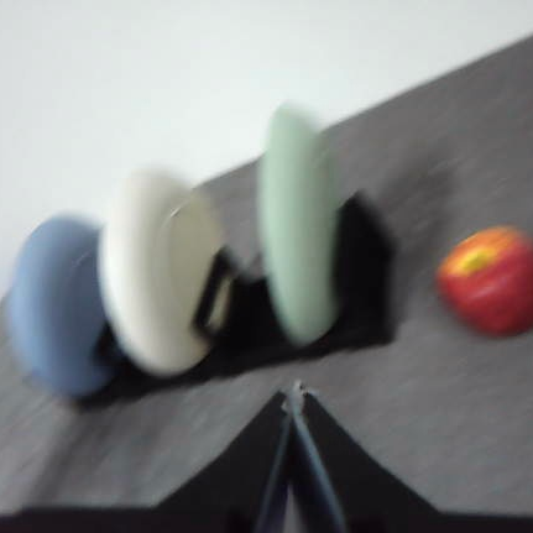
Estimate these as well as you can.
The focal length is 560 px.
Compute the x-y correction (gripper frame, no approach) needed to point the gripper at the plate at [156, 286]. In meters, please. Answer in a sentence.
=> To line the gripper up with the plate at [156, 286] in its own frame, it should move 0.119 m left and 0.091 m down.
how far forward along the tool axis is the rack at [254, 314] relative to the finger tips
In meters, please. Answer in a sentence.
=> Along the tool axis, the rack sits beyond the tool tip by 0.415 m.
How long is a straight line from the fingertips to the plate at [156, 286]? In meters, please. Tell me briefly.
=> Straight-line range from the fingertips to the plate: 0.358 m.
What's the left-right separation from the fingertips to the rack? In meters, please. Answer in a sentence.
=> The side offset from the fingertips to the rack works out to 0.046 m left.
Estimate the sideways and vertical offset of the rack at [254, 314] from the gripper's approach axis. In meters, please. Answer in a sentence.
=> The alignment correction needed for the rack at [254, 314] in the gripper's frame is 0.046 m left and 0.155 m down.
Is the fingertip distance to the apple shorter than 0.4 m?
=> Yes.
